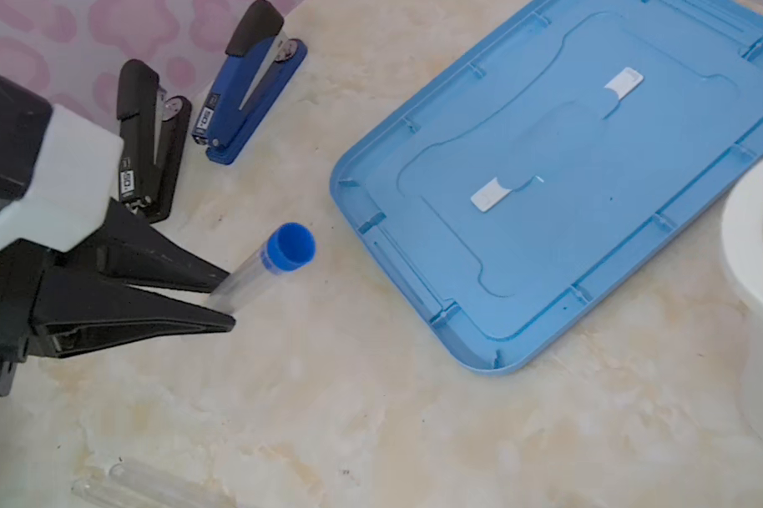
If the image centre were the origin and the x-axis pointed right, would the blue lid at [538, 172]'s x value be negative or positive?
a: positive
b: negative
a
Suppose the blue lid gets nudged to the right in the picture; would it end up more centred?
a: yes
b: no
b
